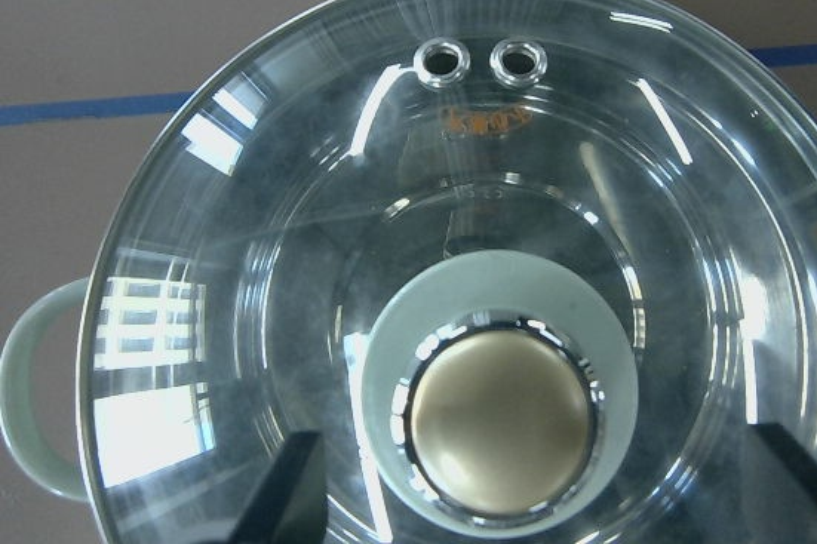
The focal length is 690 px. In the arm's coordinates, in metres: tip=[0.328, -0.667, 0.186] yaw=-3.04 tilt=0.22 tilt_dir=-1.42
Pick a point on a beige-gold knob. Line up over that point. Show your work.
Beige-gold knob: pixel (500, 417)
Spot straight below the gripper: (529, 441)
Gap right in the image ~ -0.007 m
Gap up in the image ~ 0.010 m
Image right, in the arm's axes = (cos(yaw), sin(yaw)) = (cos(-3.04), sin(-3.04)) = (-0.995, -0.101)
Image up, in the arm's axes = (-sin(yaw), cos(yaw)) = (0.101, -0.995)
Move = gap right * image right + gap up * image up = -0.007 * (-0.995, -0.101) + 0.010 * (0.101, -0.995) = (0.008, -0.009) m
New position = tip + move = (0.328, -0.667) + (0.008, -0.009) = (0.336, -0.676) m
Distance to move = sqrt(0.008**2 + (-0.009)**2) = 0.012 m
Lined up to begin with (within 0.02 m)? 0.012 < 0.02, so yes
